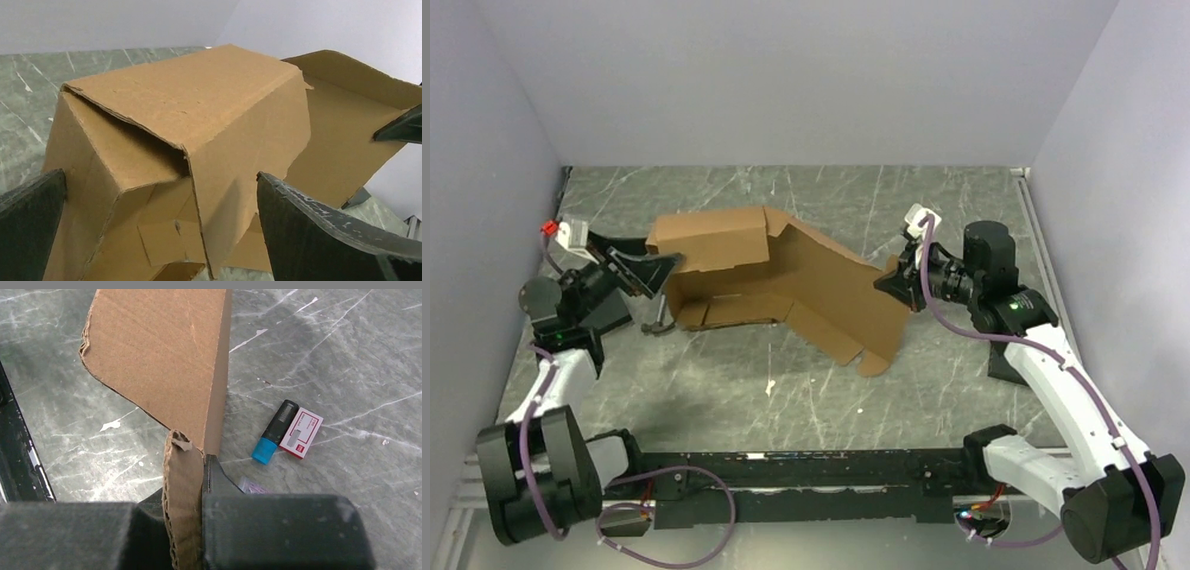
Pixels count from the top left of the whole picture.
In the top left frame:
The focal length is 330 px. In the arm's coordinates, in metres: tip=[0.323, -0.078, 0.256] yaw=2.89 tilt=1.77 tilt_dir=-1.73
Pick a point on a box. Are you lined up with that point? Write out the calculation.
Box: pixel (194, 113)
Spot straight below the gripper: (159, 177)
Gap right in the image: about 0.008 m
Gap up in the image: about 0.026 m
Image right, in the arm's axes = (cos(yaw), sin(yaw)) = (cos(2.89), sin(2.89)) = (-0.969, 0.249)
Image up, in the arm's axes = (-sin(yaw), cos(yaw)) = (-0.249, -0.969)
Move = gap right * image right + gap up * image up = 0.008 * (-0.969, 0.249) + 0.026 * (-0.249, -0.969) = (-0.014, -0.023) m
New position = tip + move = (0.323, -0.078) + (-0.014, -0.023) = (0.309, -0.101) m
Length of the move = sqrt((-0.014)^2 + (-0.023)^2) = 0.027 m
Lined up (within 0.02 m)? 0.027 >= 0.02, so no
